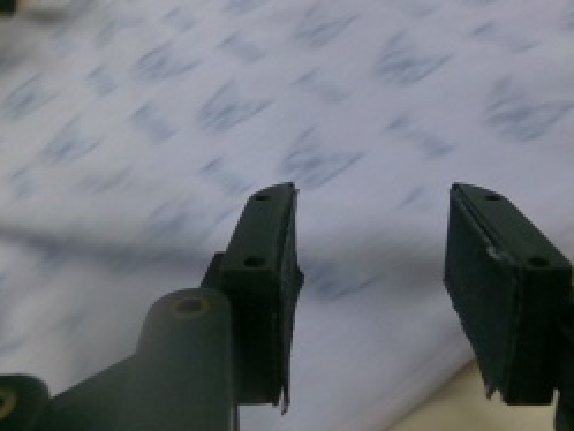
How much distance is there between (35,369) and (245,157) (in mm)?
107

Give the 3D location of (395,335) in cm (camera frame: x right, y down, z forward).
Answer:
(3.3, 3.6, 15.1)

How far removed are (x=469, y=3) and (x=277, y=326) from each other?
0.20 metres

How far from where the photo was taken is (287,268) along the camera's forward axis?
8.3 cm

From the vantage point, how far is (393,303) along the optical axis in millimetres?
157

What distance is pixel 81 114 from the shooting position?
0.836 feet

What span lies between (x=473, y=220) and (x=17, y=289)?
18.5 centimetres

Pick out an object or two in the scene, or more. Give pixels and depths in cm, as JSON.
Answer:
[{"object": "cloth", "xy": [303, 91], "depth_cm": 22.0}]

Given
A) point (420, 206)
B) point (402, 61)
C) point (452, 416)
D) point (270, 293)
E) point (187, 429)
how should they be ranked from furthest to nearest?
point (402, 61), point (420, 206), point (452, 416), point (270, 293), point (187, 429)

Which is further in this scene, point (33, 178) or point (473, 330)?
point (33, 178)

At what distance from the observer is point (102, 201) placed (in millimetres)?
216

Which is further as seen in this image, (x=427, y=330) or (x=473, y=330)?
(x=427, y=330)

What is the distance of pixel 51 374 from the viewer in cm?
18.0

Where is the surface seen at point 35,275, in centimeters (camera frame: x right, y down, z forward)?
(-9.8, 2.3, 20.7)

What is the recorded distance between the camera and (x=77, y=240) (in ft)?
0.69

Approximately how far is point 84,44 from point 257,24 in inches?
4.11

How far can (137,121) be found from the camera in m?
0.24

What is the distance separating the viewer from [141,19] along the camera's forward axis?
0.29 metres
